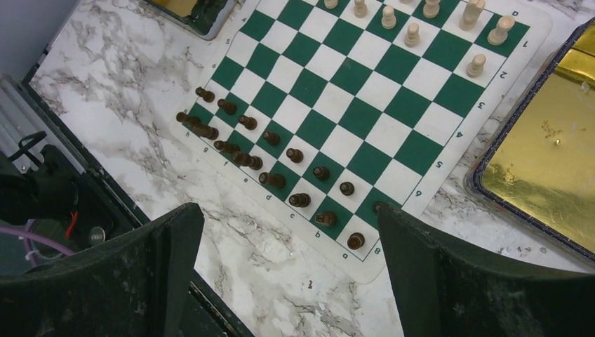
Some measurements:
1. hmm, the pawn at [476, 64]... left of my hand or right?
right
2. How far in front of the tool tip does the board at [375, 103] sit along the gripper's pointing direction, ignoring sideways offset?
approx. 196 millimetres
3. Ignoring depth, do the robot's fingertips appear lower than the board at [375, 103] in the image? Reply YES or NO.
YES
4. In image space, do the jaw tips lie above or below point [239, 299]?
above
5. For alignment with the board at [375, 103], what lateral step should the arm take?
91 millimetres right
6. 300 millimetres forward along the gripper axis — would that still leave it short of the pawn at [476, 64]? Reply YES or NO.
NO
